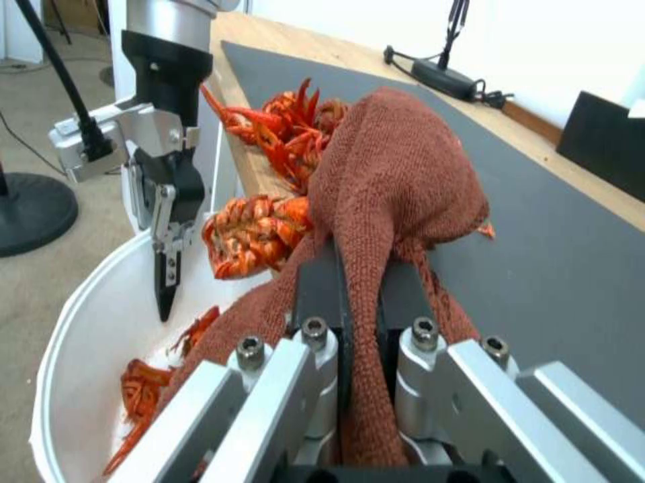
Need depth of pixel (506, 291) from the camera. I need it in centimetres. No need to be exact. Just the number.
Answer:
21
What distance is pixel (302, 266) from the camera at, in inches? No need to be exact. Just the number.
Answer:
4
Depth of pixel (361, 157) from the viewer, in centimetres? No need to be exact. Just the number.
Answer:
13
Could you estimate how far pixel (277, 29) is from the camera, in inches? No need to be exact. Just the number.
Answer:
27
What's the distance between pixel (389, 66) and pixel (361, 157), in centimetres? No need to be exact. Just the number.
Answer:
68
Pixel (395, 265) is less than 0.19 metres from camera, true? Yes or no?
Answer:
yes
